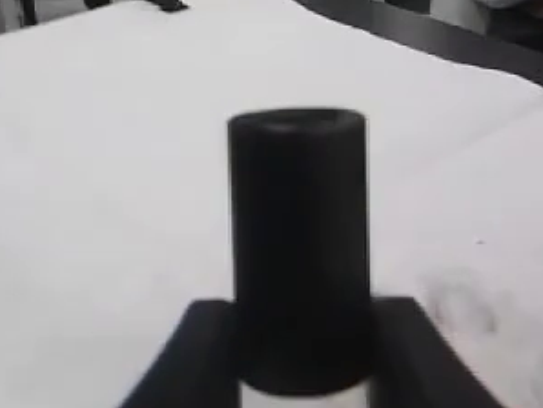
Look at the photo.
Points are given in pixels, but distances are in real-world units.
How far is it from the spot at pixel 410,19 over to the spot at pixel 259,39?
About 13.8 centimeters
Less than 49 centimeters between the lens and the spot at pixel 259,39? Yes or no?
No
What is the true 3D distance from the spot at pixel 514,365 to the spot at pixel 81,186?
About 27.9 centimeters
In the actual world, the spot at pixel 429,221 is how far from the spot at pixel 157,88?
About 26.4 centimeters
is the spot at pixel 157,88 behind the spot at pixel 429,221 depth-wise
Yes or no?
Yes
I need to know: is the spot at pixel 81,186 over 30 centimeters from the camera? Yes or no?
Yes
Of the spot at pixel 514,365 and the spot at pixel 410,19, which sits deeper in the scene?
The spot at pixel 410,19
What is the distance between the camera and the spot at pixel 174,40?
About 74.9 centimeters
